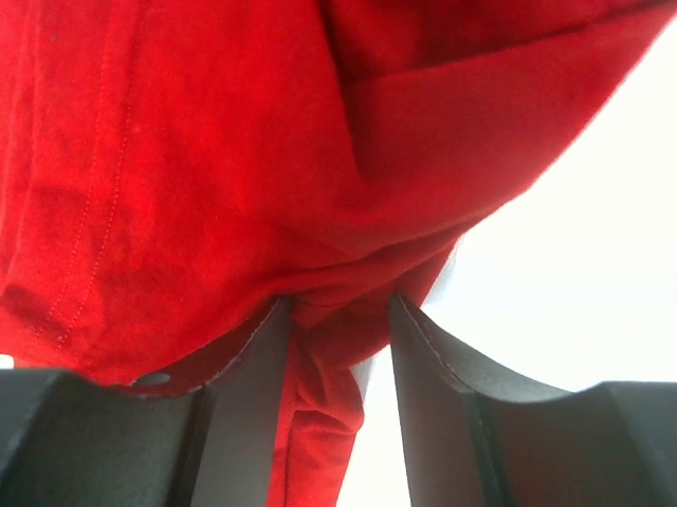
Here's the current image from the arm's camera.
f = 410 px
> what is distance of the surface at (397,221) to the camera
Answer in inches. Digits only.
4.8
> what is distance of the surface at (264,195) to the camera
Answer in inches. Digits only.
4.9
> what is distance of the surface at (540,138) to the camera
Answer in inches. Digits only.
4.5
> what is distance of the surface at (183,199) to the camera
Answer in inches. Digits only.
5.2
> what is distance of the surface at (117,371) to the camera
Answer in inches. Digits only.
5.9
